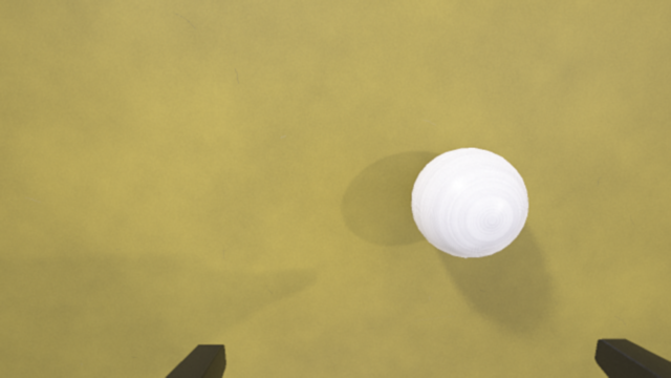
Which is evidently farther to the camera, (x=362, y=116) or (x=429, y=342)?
(x=429, y=342)

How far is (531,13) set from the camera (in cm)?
16.2

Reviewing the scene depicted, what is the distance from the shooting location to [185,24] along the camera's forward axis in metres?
0.157

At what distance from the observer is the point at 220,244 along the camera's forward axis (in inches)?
7.23

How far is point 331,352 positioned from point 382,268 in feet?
0.195

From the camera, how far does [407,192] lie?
0.181m

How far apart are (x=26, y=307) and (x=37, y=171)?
7.7 centimetres

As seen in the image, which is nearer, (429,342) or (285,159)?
(285,159)

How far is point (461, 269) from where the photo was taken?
0.632 feet

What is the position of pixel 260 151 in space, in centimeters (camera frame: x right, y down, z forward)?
(-3.7, -1.8, 17.2)

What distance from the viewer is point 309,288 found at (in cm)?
19.2

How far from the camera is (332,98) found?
16.7cm

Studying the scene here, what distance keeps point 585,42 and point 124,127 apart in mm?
223

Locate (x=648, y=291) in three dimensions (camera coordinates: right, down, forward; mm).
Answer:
(180, 59, 201)

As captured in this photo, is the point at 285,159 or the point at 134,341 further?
the point at 134,341

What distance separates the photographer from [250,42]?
0.525ft

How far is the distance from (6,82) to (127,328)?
0.135 m

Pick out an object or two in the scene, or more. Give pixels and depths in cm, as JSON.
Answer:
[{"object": "ball", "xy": [470, 203], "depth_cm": 13.4}]
